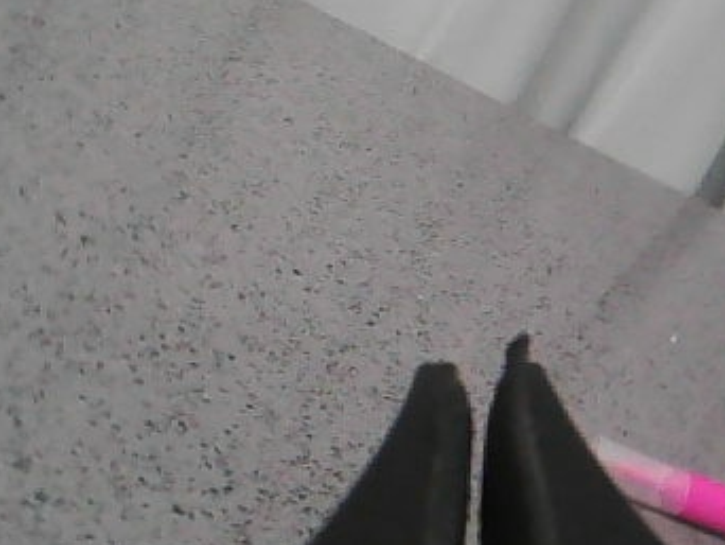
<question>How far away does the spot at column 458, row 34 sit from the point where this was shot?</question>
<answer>Around 59.6 centimeters</answer>
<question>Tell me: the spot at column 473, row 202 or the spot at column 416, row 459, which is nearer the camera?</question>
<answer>The spot at column 416, row 459</answer>
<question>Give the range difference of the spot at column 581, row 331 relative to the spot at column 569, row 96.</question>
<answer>Around -19.9 centimeters</answer>
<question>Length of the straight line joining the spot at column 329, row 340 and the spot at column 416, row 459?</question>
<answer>Around 26.0 centimeters</answer>
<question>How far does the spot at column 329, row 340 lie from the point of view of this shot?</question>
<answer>Around 35.1 centimeters</answer>
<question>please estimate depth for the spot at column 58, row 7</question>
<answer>Around 44.9 centimeters</answer>
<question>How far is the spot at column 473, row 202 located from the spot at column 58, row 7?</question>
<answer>Around 20.0 centimeters</answer>
